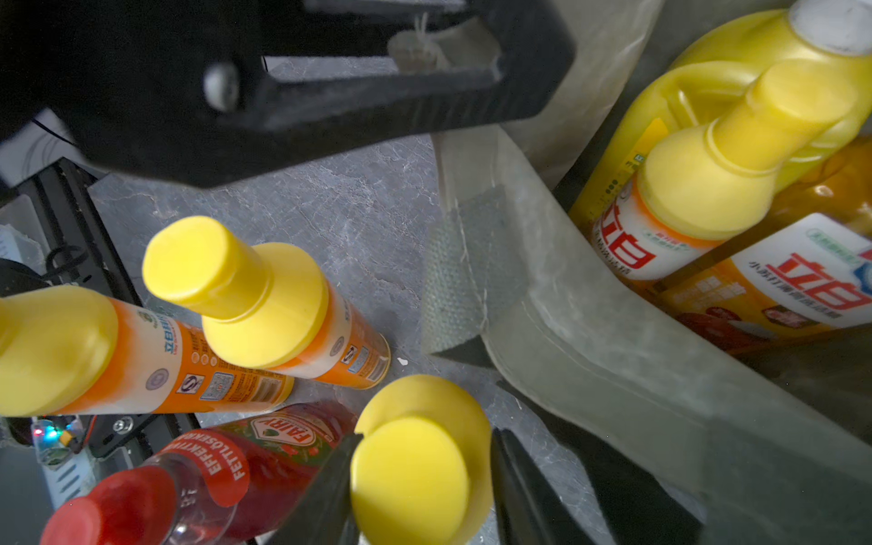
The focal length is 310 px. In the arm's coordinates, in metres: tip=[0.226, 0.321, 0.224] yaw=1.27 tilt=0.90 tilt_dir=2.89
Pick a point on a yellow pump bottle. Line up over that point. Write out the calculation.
Yellow pump bottle: pixel (697, 194)
Going straight down, the gripper lands at: (429, 445)
Offset right in the picture ≈ 0.115 m
Offset up in the picture ≈ 0.090 m
Picture right, in the arm's axes = (cos(yaw), sin(yaw)) = (cos(1.27), sin(1.27)) = (0.296, 0.955)
Picture up, in the arm's axes = (-sin(yaw), cos(yaw)) = (-0.955, 0.296)
Move = offset right · picture right + offset up · picture up = 0.115 · (0.296, 0.955) + 0.090 · (-0.955, 0.296) = (-0.052, 0.136) m
Target = tip + move = (0.226, 0.321) + (-0.052, 0.136) = (0.174, 0.457) m
Distance to move = √((-0.052)² + 0.136²) = 0.146 m
Lined up to begin with (within 0.02 m)? 0.146 ≥ 0.02, so no
